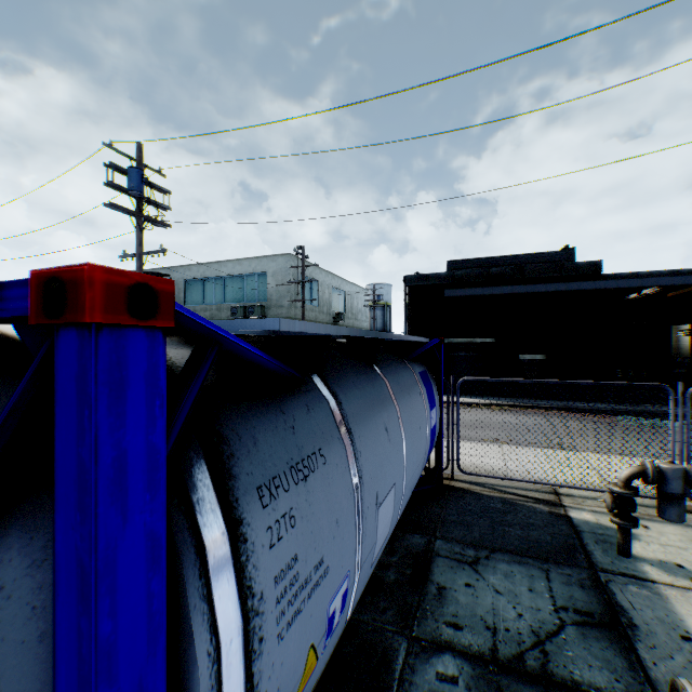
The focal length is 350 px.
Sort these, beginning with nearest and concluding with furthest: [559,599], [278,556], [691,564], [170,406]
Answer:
[170,406]
[278,556]
[559,599]
[691,564]

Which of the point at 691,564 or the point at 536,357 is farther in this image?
the point at 536,357

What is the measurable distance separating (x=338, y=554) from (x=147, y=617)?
4.74ft

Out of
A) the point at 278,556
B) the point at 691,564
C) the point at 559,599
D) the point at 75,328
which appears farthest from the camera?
the point at 691,564

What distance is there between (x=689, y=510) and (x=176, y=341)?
8.46m

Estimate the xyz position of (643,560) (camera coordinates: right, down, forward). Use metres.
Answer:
(3.94, 2.84, 4.58)

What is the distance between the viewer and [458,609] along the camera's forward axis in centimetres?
374

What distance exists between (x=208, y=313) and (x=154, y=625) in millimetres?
31131

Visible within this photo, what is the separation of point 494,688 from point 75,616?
3570 millimetres

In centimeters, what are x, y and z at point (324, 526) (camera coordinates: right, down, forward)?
(-12, 103, 197)

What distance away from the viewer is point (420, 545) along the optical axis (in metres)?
4.93

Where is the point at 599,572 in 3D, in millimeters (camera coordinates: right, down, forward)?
(3183, 2844, 4344)

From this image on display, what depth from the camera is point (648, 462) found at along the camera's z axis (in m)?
4.59

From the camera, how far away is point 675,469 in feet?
14.5

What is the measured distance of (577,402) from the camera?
17328 mm

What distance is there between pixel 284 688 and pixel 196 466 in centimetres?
116

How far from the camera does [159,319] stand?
911 mm

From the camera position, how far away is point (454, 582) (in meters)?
4.16

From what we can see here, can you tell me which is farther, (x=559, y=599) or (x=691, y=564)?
(x=691, y=564)

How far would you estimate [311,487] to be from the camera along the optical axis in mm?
1936

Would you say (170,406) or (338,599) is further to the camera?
(338,599)

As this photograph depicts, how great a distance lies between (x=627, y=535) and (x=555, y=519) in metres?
1.12

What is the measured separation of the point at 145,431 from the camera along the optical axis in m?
0.89
